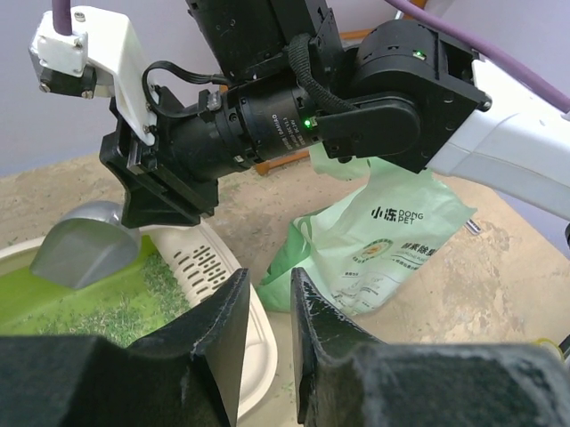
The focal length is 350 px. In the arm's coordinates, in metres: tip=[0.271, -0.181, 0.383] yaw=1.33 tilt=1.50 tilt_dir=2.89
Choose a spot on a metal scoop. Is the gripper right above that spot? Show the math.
Metal scoop: at (87, 246)
Where the gripper would land: (233, 414)
Error right in the image ≈ -0.164 m
Error up in the image ≈ 0.120 m
Image right, in the arm's axes = (cos(yaw), sin(yaw)) = (cos(1.33), sin(1.33)) = (0.238, 0.971)
Image up, in the arm's axes = (-sin(yaw), cos(yaw)) = (-0.971, 0.238)
Move = error right · image right + error up · image up = -0.164 · (0.238, 0.971) + 0.120 · (-0.971, 0.238) = (-0.156, -0.131) m
Goal = tip + move = (0.271, -0.181) + (-0.156, -0.131) = (0.115, -0.312) m
Distance to move = √((-0.156)² + (-0.131)²) = 0.204 m
Lined up (within 0.02 m)? 0.204 ≥ 0.02, so no
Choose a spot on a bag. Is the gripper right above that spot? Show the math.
Bag: at (359, 246)
Where the gripper would land: (233, 414)
Error right in the image ≈ 0.115 m
Error up in the image ≈ 0.132 m
Image right, in the arm's axes = (cos(yaw), sin(yaw)) = (cos(1.33), sin(1.33)) = (0.238, 0.971)
Image up, in the arm's axes = (-sin(yaw), cos(yaw)) = (-0.971, 0.238)
Move = error right · image right + error up · image up = 0.115 · (0.238, 0.971) + 0.132 · (-0.971, 0.238) = (-0.101, 0.143) m
Goal = tip + move = (0.271, -0.181) + (-0.101, 0.143) = (0.170, -0.038) m
Distance to move = √((-0.101)² + 0.143²) = 0.175 m
Lined up (within 0.02 m)? 0.175 ≥ 0.02, so no
